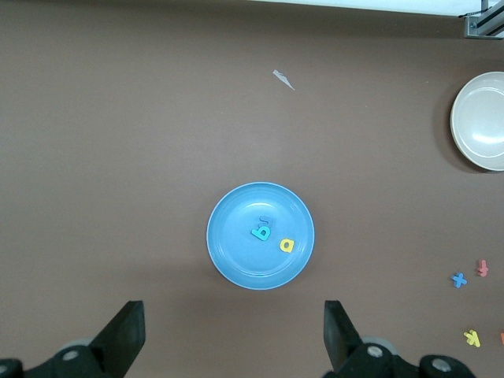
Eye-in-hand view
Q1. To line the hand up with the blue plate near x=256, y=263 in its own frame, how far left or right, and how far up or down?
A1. 1.3 cm to the right, 10.7 cm down

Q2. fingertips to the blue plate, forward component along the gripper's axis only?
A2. 40.3 cm

